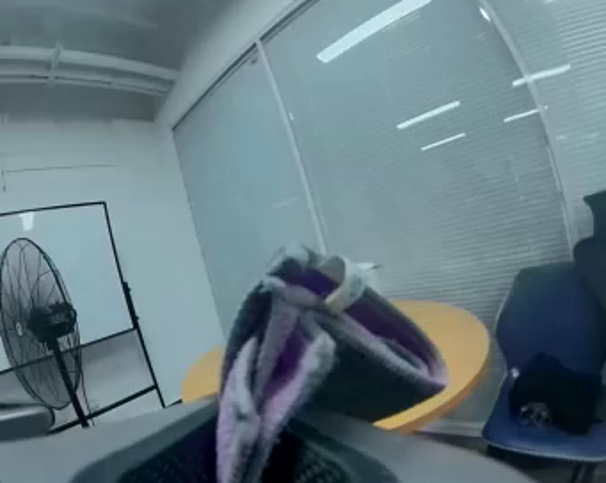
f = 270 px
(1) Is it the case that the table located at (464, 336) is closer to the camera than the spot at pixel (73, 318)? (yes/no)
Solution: yes
